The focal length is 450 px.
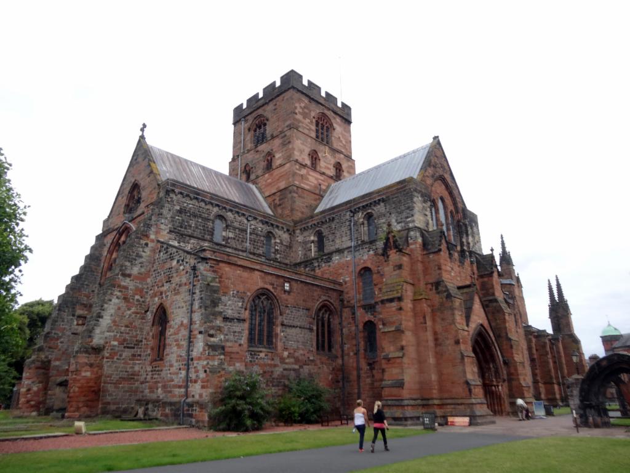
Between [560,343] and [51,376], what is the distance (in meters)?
40.9

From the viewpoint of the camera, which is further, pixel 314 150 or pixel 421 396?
pixel 314 150

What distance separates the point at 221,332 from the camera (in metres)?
19.7

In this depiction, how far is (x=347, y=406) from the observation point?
24.9 m

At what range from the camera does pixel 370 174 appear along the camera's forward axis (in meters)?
33.4

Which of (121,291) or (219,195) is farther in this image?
(219,195)

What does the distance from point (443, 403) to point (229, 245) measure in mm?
14986

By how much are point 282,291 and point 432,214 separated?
10771 mm

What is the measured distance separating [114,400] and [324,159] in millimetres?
25499

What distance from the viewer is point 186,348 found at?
1986 centimetres

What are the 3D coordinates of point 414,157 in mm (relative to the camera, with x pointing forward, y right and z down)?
(30516, 6771, -5355)

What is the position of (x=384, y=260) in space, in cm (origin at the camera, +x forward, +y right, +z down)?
(2384, 370, 125)

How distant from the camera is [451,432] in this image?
17.3m

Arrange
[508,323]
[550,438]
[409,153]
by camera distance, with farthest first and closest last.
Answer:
[409,153] > [508,323] > [550,438]

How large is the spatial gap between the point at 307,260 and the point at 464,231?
10590 millimetres

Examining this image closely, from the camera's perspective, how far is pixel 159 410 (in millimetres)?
20000

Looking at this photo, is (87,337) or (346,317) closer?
(87,337)

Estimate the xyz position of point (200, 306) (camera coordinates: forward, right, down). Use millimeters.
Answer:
(19797, -5015, 3068)

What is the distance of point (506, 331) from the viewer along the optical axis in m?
25.5

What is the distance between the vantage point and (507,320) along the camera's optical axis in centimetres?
2591

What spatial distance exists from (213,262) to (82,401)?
331 inches

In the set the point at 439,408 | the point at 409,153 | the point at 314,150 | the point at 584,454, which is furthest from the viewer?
the point at 314,150

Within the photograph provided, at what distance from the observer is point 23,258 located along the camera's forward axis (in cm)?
1681
